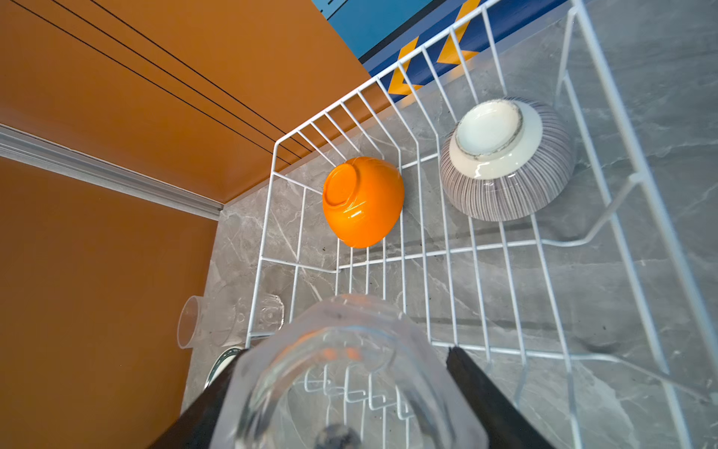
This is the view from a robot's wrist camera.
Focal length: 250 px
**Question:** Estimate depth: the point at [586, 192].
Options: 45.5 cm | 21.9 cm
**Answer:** 21.9 cm

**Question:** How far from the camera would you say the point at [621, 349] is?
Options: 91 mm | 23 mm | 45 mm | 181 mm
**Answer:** 181 mm

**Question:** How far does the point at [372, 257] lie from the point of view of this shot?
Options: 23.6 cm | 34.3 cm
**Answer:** 34.3 cm

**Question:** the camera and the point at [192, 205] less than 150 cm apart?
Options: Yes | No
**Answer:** Yes

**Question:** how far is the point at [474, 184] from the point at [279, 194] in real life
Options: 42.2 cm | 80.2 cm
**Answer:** 42.2 cm

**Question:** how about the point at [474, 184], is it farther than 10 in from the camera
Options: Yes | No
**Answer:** No

